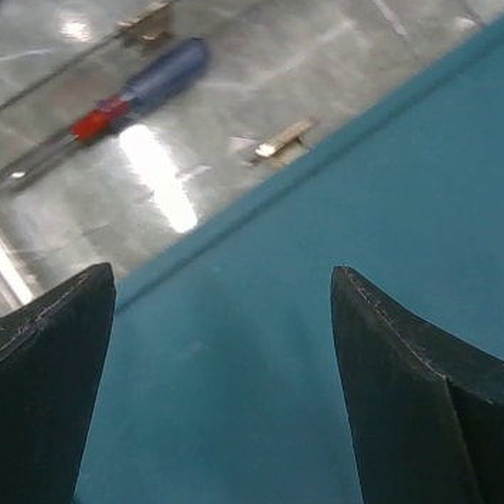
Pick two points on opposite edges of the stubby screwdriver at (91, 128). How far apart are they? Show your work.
Real size ~ 16.4 cm
Edges: (4, 188), (207, 49)
Apparent size = sqrt((207 - 4)**2 + (188 - 49)**2) = 246 px
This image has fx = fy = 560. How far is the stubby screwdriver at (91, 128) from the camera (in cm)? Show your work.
Distance = focal length * real size / apparent size = 560 * 16.4 / 246 = 37.3 cm
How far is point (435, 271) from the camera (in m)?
0.223
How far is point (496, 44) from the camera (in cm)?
23.7
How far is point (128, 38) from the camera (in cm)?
33.7
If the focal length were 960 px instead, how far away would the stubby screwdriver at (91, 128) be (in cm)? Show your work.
Distance = focal length * real size / apparent size = 960 * 16.4 / 246 = 64.0 cm
